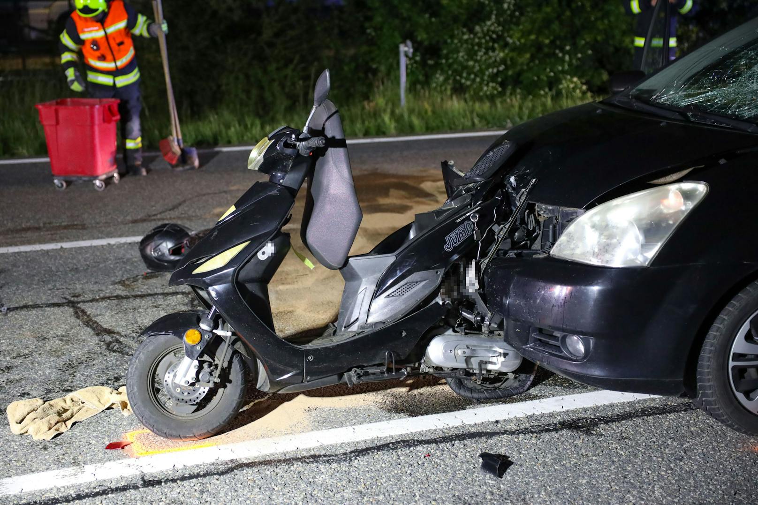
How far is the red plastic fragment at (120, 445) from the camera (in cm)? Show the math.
Opposite edges: (105, 446), (131, 443)
Physical size ≈ 11.0 cm
Size in pixels = √((131 - 105)² + (446 - 443)²) = 26 px
Focal length ≈ 810 px
Depth = focal length · physical size / size in pixels = 810 · 11.0 / 26 = 342.7 cm
